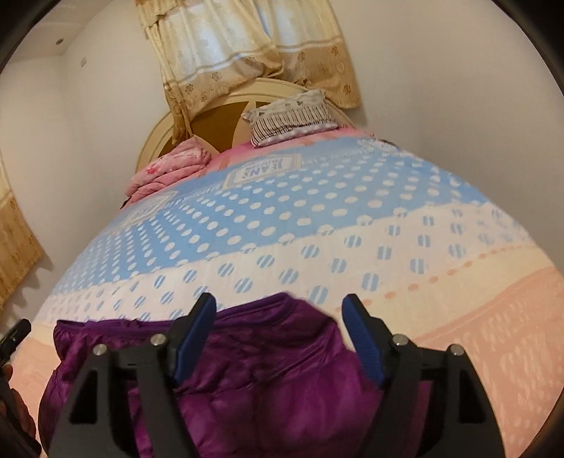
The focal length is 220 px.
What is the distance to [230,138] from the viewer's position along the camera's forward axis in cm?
145.6

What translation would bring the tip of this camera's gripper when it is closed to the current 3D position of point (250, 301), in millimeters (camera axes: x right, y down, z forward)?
(-36, 46, 160)

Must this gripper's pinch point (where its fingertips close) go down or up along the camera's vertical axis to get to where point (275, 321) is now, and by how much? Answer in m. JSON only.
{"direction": "down", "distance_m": 0.045}

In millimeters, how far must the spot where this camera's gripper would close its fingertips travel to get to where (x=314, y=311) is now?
96

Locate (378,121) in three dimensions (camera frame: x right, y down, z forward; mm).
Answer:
(796, -934, 1352)

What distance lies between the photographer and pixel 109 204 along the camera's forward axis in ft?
5.70

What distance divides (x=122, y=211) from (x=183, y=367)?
1.39 metres

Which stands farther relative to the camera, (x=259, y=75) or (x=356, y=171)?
(x=259, y=75)

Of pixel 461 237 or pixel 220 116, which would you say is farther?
pixel 220 116

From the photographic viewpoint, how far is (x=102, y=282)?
45.0cm

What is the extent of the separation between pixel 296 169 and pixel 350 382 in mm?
646

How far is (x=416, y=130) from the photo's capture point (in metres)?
1.33

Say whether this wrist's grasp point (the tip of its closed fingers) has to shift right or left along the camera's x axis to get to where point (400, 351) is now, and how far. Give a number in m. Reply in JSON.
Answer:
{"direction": "right", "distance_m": 0.043}

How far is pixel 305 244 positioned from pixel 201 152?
1.17 meters

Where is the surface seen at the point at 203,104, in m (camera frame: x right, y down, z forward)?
(-0.520, -0.982, 1.268)

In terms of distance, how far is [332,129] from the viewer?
3.824 feet

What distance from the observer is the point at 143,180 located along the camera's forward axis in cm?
113.2

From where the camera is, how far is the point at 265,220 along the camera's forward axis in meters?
0.47

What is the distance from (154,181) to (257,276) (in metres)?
1.16

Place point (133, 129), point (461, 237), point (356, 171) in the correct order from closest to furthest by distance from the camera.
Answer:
point (461, 237) → point (356, 171) → point (133, 129)

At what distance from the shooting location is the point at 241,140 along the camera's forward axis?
1463 millimetres

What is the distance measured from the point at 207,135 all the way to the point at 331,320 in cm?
161.4

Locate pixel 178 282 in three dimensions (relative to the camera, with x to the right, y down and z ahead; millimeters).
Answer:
(-179, 75, 366)

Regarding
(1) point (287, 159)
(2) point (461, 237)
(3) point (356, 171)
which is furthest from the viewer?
(1) point (287, 159)

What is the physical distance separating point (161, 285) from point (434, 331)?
0.44 m

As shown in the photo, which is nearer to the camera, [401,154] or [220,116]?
[401,154]

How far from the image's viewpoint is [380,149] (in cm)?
68.4
